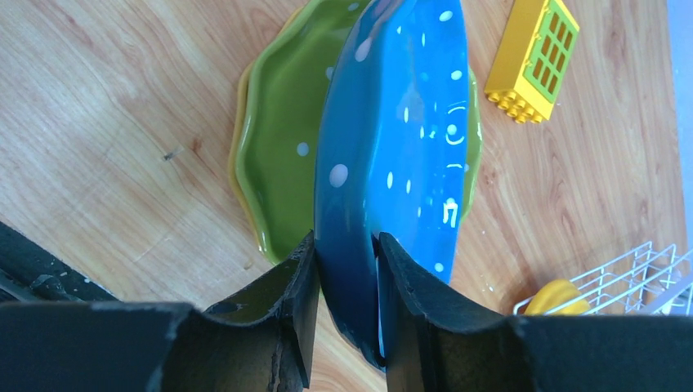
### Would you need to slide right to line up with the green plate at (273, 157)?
No

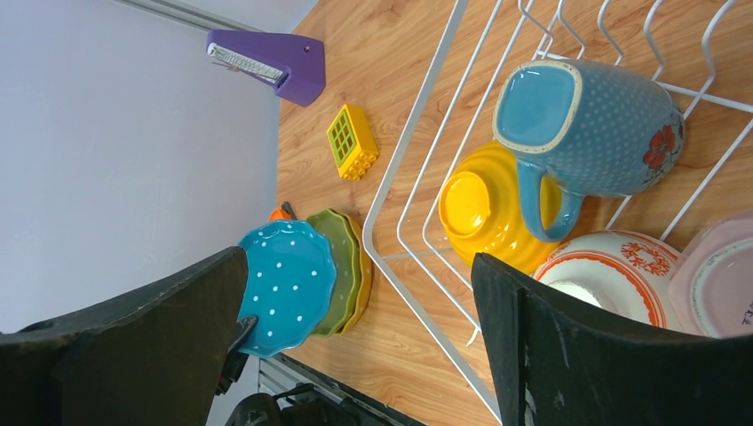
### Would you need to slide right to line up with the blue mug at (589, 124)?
Yes

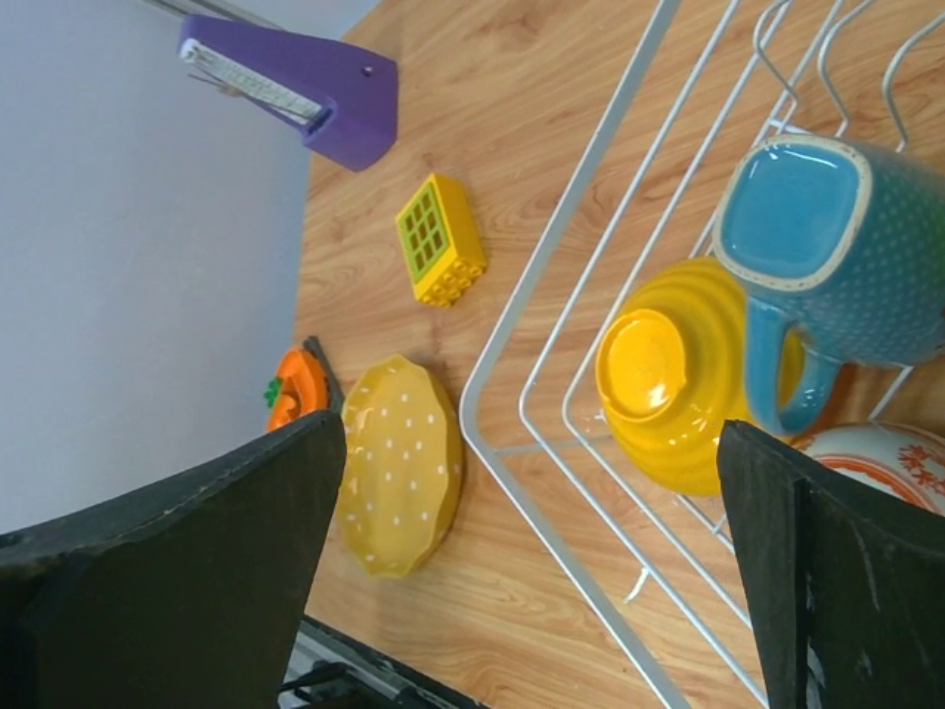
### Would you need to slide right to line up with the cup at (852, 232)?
Yes

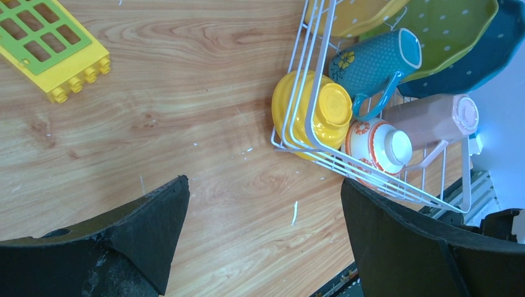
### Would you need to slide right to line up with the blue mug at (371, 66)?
Yes

